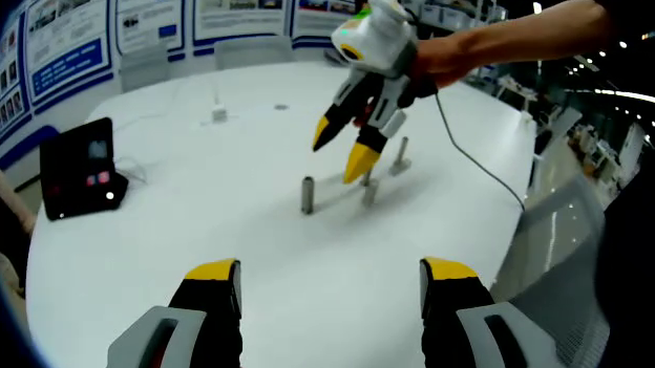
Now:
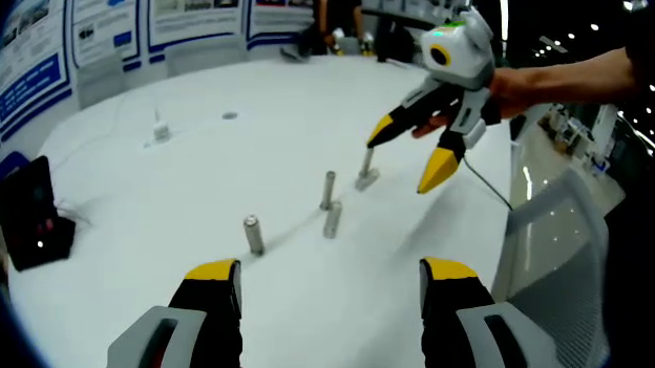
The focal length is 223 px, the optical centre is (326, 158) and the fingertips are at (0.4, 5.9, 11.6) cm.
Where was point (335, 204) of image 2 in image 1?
[372, 183]
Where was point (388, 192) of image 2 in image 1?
[418, 179]
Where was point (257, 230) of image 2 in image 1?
[312, 188]
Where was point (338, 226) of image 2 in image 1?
[374, 203]
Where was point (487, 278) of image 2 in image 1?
[489, 276]
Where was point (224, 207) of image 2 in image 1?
[271, 179]
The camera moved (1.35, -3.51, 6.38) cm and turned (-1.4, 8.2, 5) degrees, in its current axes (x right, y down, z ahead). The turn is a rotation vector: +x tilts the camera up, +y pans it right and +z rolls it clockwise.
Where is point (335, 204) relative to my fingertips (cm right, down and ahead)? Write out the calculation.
Match in image 1: (372, 183)
Lens distortion: small
Corrected for the turn = (372, 183) rotated by (1.4, -8.2, -5) degrees = (341, 174)
Parallax in y = 174 − 204 = -30 px
Pixels from centre = 174 − 158 = 16 px
Depth = (focal length × move down − pixels from centre × move ahead) / parallax = (223 × (-3.51) − 16 × 6.38) / (-30) = (-782.73 − 102.08) / (-30) = -884.81 / (-30) = 29.5 cm
Right of the camera = (x − centre x) × depth / focal length = (335 − 326) × 29.5 / 223 = 1.2 cm
Down from the camera = (y − centre y) × depth / focal length = (204 − 158) × 29.5 / 223 = 6.1 cm
Offset = (right, down, depth) − fingertips = (1.2, 6.1, 29.5) − (0.4, 5.9, 11.6) = (0.8, 0.2, 17.9) cm
Would the fingertips close on that exact spot? no
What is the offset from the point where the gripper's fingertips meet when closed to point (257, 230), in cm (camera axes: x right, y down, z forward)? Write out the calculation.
Match in image 1: (312, 188)
Lens distortion: too large to triangulate
Depth ≈ 20.0 cm
Right of the camera ≈ -6.7 cm
Down from the camera ≈ 6.9 cm
Offset = (right, down, depth) − fingertips = (-6.7, 6.9, 20.0) − (0.4, 5.9, 11.6) = (-7.1, 1.0, 8.4) cm
Would the fingertips close on that exact spot? no
